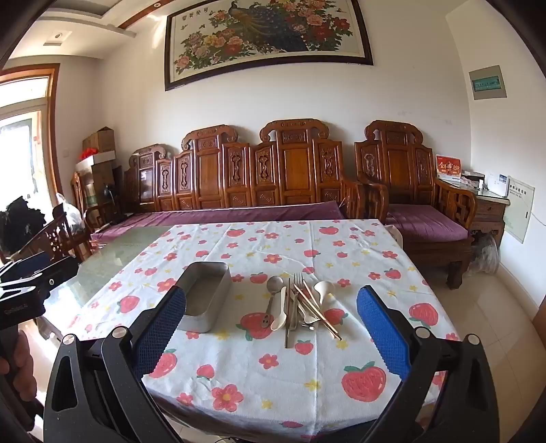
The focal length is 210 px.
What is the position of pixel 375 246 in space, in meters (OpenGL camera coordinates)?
(0.368, -0.057, -0.679)

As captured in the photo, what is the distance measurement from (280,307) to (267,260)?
0.724 ft

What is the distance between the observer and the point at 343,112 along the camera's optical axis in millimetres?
1378

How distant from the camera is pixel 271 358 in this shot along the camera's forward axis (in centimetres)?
33.8

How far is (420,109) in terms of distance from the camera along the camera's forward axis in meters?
1.215

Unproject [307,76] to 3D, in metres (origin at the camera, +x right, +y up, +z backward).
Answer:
(0.283, 1.201, -1.306)

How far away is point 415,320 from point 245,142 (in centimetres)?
162.3

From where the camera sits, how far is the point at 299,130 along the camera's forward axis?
4.770ft

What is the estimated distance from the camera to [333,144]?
4.707 feet

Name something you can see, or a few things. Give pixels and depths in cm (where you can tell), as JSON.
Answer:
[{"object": "fork", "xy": [299, 283], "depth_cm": 54.7}, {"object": "strawberry-print tablecloth", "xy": [273, 367], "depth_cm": 31.8}, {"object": "metal spoon", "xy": [273, 290], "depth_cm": 52.6}, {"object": "empty grey metal tin", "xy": [206, 296]}, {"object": "white spoon", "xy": [324, 290], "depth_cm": 49.6}, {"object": "cream spoon", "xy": [282, 315], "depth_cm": 43.9}]

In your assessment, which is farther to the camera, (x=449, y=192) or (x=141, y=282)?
(x=449, y=192)

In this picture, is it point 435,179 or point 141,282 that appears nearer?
point 141,282

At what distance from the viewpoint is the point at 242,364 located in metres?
0.327

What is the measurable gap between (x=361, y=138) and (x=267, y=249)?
1275mm

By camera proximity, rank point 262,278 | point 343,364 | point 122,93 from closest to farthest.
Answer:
point 343,364 → point 262,278 → point 122,93

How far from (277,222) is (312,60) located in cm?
134.9

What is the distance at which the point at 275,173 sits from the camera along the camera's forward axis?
1.557 meters

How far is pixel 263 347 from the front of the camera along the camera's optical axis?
364mm
